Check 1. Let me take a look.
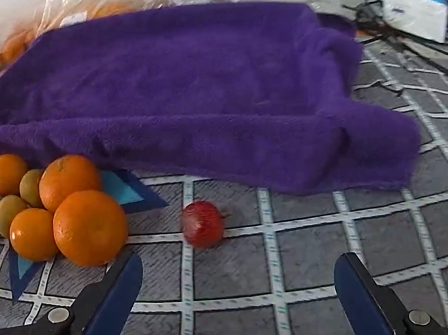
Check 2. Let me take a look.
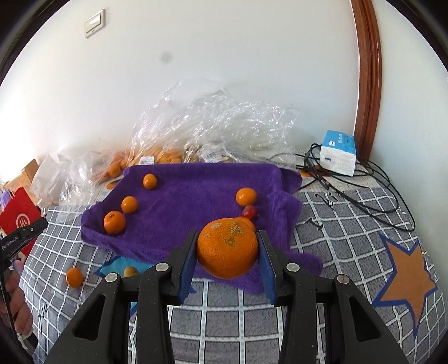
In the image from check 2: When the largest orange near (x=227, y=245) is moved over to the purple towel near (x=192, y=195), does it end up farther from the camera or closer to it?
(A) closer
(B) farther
B

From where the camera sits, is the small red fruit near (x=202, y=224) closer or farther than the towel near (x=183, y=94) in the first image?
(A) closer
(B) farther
A

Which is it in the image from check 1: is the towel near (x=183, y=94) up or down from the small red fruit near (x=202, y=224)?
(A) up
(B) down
A

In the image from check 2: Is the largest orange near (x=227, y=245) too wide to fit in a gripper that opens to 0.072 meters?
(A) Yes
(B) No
B

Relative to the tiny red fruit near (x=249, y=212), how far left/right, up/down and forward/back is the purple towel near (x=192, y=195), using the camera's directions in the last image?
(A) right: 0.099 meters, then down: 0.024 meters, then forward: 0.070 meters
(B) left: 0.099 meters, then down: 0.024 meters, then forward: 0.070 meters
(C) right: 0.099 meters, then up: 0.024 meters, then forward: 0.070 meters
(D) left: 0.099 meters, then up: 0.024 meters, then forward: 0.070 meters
D

